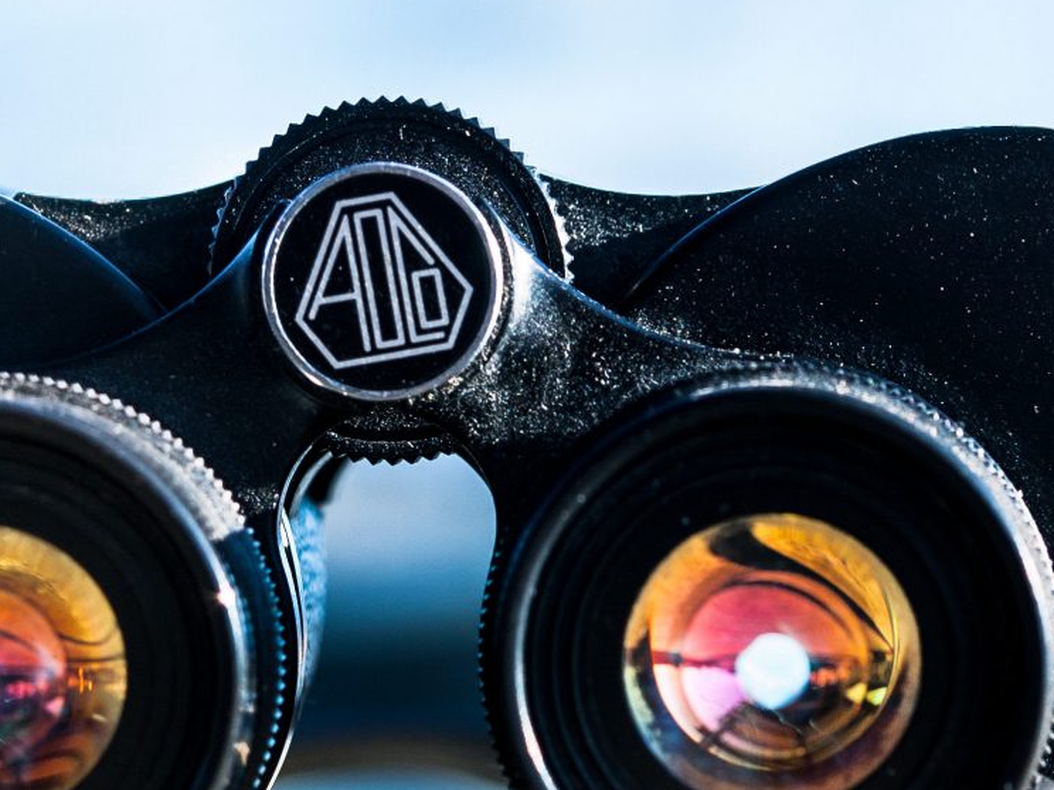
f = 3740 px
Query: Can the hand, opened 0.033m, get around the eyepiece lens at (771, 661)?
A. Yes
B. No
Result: A. Yes
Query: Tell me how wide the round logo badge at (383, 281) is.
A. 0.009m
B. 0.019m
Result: B. 0.019m
